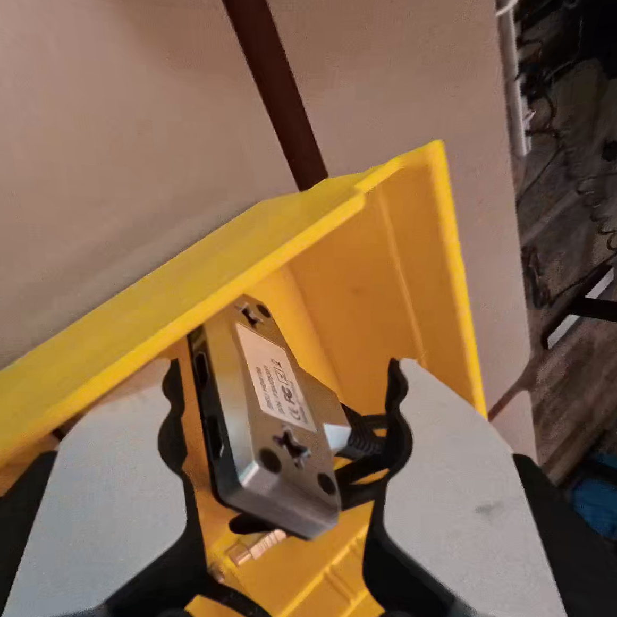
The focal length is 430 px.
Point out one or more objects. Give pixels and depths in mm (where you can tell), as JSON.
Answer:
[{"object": "gold plug", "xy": [255, 549], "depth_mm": 236}, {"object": "black cable", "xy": [250, 613]}, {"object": "yellow bin", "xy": [106, 347]}, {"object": "silver HDMI switch", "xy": [271, 425], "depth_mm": 115}, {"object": "floor", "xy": [602, 209], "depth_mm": 2063}]

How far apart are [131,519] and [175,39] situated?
19.4cm

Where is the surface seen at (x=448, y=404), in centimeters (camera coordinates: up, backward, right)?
(-2.4, -10.4, 3.4)

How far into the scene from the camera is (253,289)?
23.2 cm

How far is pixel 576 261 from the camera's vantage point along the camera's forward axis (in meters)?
2.032

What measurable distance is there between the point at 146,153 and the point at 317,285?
0.098 metres

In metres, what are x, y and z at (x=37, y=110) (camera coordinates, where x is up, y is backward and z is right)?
(0.070, -0.169, -0.100)

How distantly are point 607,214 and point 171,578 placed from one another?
2.476 metres

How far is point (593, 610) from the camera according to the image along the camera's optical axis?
0.186 feet

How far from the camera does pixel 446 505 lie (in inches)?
2.90

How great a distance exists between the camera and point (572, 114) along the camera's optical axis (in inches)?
68.48

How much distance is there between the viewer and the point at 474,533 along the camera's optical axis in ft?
0.224

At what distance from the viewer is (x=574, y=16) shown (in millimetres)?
1518

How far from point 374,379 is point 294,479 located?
0.486 ft

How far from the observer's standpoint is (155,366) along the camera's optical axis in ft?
0.381
